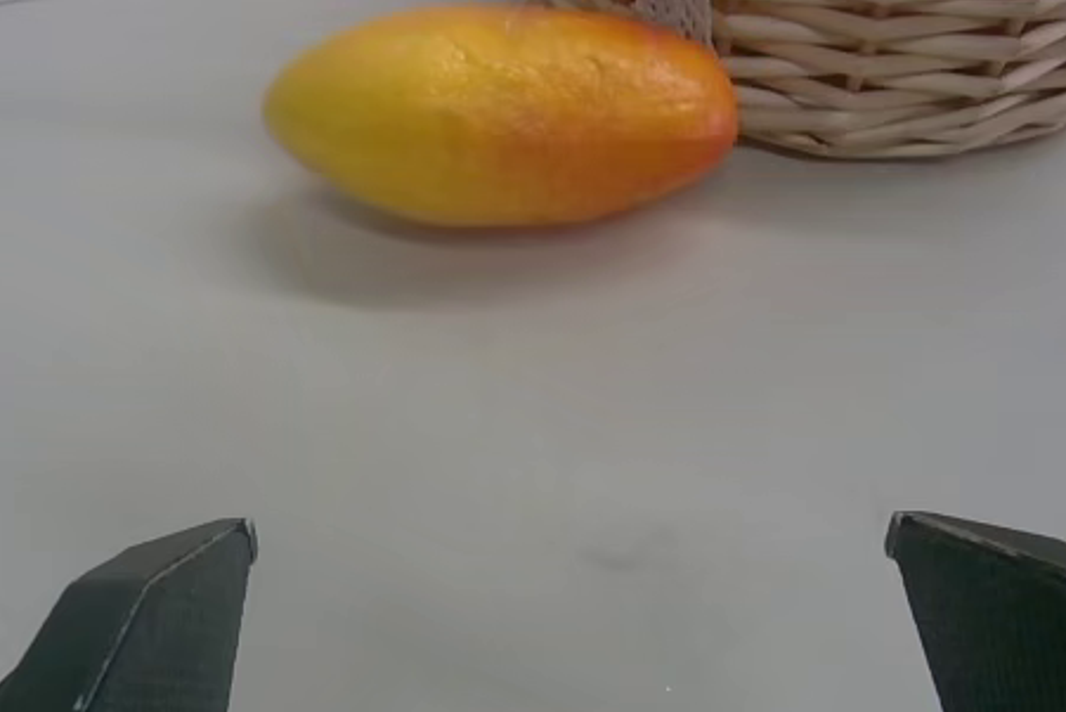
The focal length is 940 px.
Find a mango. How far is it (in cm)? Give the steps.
Location: (502, 112)
Edges: (265, 118), (736, 118)
Span in the image = 736 - 265 = 471 px
True span: about 11.2 cm
Distance from the camera = focal length * true span / span in the image = 940 * 11.2 / 471 = 22.4 cm
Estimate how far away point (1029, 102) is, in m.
0.239
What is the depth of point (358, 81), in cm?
20.9
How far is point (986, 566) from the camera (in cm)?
8.4
